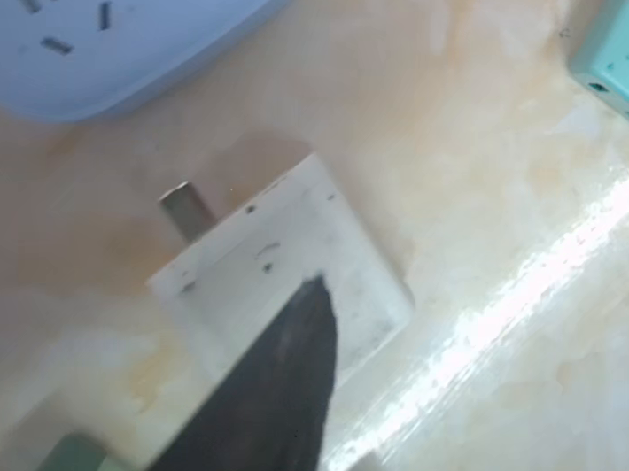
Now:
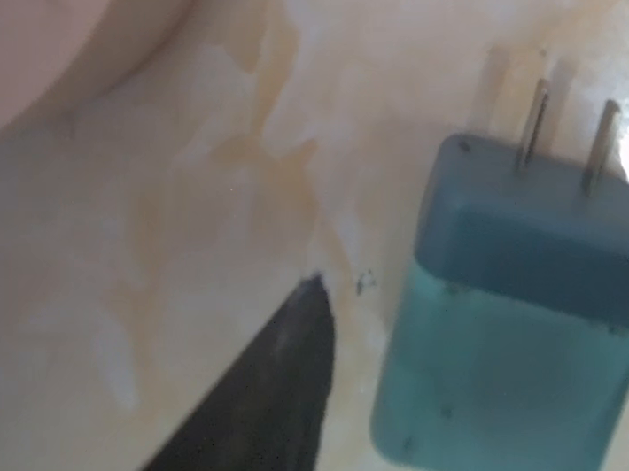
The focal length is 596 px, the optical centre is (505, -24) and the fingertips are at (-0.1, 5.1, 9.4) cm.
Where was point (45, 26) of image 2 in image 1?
out of view
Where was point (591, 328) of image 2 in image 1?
out of view
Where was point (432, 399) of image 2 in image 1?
[624, 49]
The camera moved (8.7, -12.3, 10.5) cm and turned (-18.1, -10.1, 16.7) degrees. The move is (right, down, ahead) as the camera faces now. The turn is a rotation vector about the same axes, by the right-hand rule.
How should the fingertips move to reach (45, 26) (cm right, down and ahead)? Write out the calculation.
Match in image 1: out of view, so can't triangulate
Depth ≈ 8.4 cm
Right of the camera = (x - centre x) × depth / focal length = (45 - 505) × 8.4 / 596 = -6.5 cm
Down from the camera = (y - centre y) × depth / focal length = (26 - (-24)) × 8.4 / 596 = 0.7 cm
From the fingertips = (right, down, depth) - fingertips = (-6.5, 0.7, 8.4) - (-0.1, 5.1, 9.4) = (-6.4, -4.4, -1.0) cm
Is that point where the fingertips would close? no
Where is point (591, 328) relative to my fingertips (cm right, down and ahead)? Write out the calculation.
Match in image 1: out of view, so can't triangulate
Depth ≈ 9.6 cm
Right of the camera ≈ 1.4 cm
Down from the camera ≈ 5.3 cm
From the fingertips = (right, down, depth) - fingertips = (1.4, 5.3, 9.6) - (-0.1, 5.1, 9.4) = (1.5, 0.2, 0.2) cm
Is that point where the fingertips would close? yes
